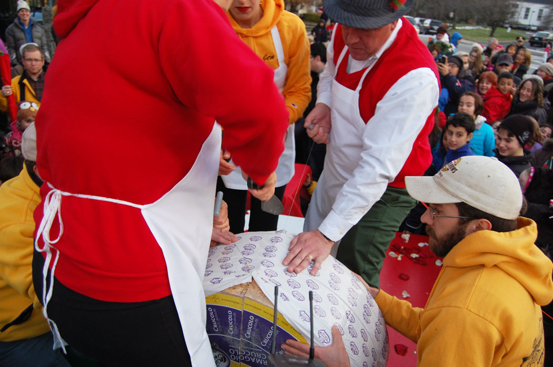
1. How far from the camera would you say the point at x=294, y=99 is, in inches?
78.9
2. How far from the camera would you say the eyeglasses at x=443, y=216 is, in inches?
59.8
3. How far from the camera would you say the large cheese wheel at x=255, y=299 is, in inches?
54.1
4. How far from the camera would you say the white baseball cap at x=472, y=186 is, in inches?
57.6
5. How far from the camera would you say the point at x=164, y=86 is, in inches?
42.4
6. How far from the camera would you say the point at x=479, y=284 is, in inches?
52.9
